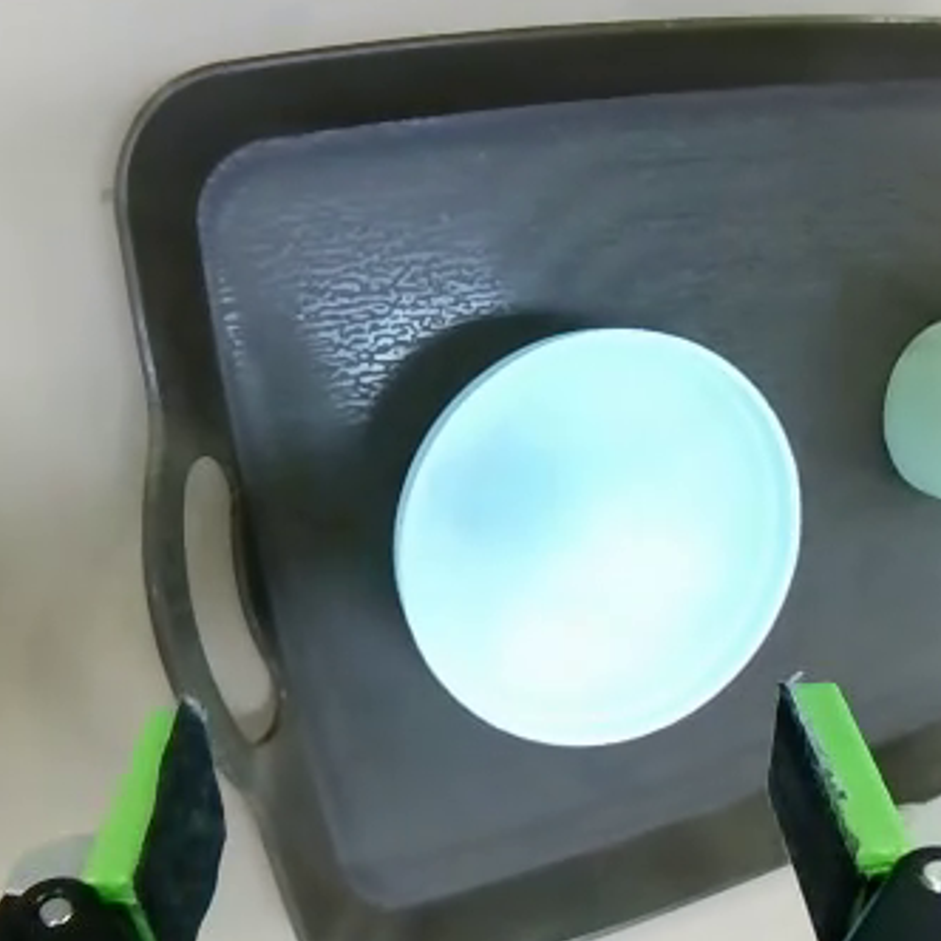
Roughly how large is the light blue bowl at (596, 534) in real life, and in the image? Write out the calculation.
Real span ≈ 11.3 cm
Opposite edges: (598, 330), (598, 746)
Span in pixels = 746 − 330 = 416 px
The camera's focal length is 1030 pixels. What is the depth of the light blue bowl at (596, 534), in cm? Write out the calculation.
Depth = focal length × real span / span in pixels = 1030 × 11.3 / 416 = 28.0 cm
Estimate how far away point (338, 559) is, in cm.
29.6
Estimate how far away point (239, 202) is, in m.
0.271
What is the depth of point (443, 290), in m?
0.295
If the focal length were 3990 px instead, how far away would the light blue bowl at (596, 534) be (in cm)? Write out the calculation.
Depth = focal length × real span / span in pixels = 3990 × 11.3 / 416 = 108.4 cm
